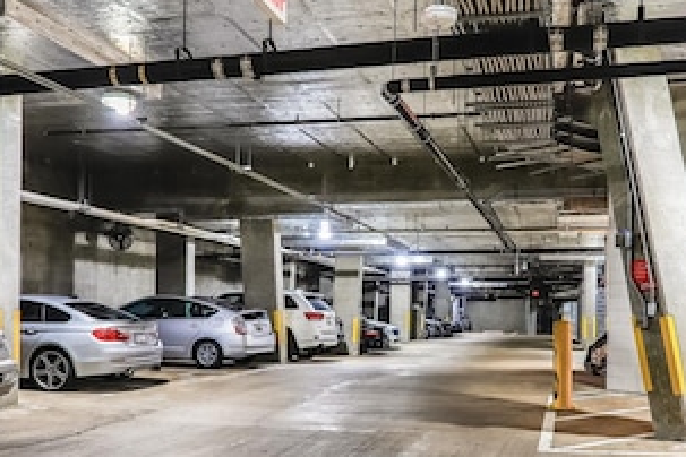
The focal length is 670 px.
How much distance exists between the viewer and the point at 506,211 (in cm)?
1701

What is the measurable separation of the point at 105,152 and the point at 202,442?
33.0ft

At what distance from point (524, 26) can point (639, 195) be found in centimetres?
237

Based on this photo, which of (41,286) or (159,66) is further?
(41,286)

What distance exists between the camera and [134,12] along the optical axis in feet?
27.0

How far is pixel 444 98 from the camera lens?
1035cm

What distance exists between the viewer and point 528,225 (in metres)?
18.8

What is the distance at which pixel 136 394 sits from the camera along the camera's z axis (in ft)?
33.0

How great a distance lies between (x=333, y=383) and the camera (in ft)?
39.4

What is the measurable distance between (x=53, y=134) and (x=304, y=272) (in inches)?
780

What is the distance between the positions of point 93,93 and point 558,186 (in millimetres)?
9046

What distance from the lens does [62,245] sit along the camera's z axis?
56.3 ft

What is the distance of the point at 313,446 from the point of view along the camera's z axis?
6285 millimetres

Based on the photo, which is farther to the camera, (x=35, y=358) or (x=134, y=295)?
(x=134, y=295)

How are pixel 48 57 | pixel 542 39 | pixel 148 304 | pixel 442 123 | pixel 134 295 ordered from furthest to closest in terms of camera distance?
pixel 134 295
pixel 148 304
pixel 442 123
pixel 48 57
pixel 542 39

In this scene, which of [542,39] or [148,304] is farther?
[148,304]

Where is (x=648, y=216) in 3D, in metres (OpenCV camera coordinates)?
(3.39, -0.12, 7.17)

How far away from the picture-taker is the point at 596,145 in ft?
35.8

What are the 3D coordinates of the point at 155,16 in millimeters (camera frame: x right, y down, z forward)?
(-2143, -2399, 8331)

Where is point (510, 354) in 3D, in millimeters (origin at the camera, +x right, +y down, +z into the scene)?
(5622, 4224, 21426)

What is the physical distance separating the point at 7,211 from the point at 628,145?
25.9 ft

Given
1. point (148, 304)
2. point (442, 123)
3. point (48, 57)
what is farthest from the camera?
point (148, 304)

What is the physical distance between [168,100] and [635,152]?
7.17m
